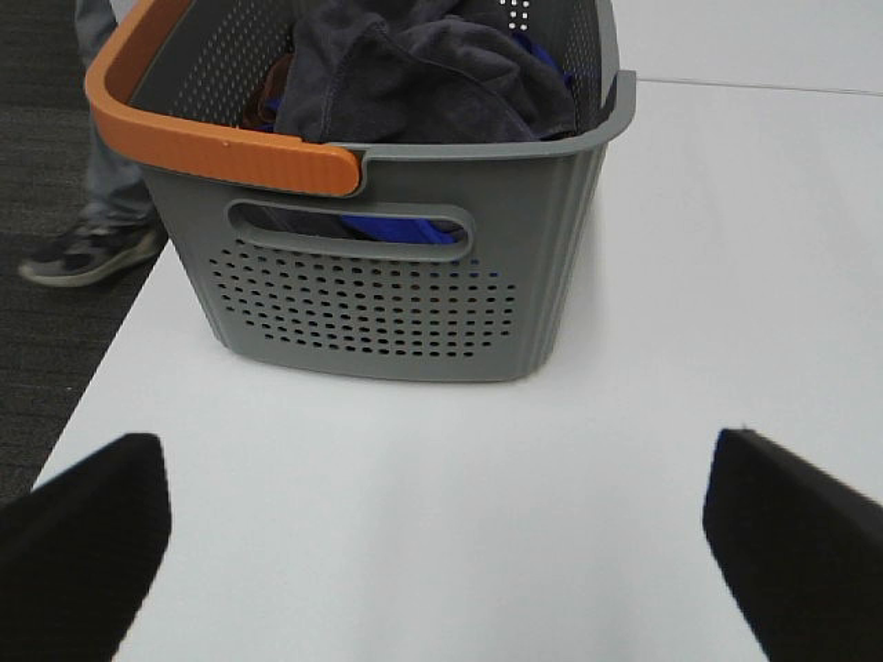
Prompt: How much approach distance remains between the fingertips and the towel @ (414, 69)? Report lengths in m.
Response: 0.36 m more.

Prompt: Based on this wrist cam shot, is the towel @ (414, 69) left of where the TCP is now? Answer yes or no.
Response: yes

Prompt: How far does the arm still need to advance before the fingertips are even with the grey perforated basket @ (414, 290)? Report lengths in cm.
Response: Close to 24 cm.

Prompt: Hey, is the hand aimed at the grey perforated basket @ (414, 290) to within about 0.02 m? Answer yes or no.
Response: no

